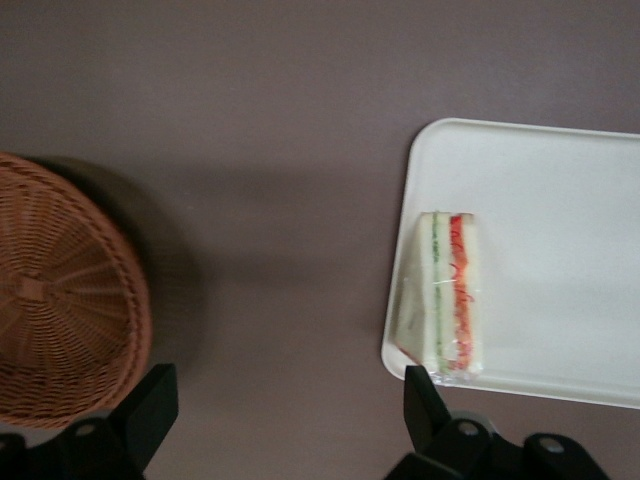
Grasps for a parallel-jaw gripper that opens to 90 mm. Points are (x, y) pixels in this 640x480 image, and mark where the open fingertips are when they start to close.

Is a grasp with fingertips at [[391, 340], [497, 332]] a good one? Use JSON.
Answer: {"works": true}

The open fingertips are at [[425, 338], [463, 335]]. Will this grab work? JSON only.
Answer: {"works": false, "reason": "too_narrow"}

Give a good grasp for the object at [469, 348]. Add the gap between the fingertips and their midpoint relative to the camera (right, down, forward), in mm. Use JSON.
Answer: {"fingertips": [[392, 342], [500, 318]], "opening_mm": 89, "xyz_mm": [101, 71, 321]}

